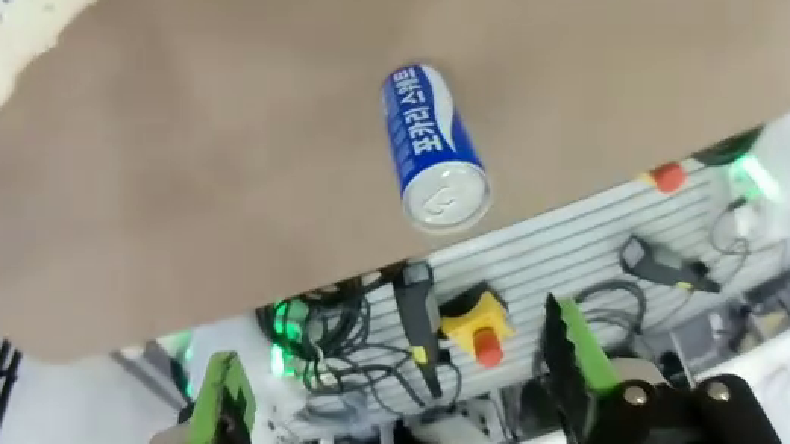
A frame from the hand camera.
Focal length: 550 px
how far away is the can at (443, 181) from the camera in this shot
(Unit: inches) ~12.1in
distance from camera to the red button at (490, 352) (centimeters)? ~69.8cm
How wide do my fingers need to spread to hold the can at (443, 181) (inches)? ~1.8in
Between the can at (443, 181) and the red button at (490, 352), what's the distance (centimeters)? ~47.0cm
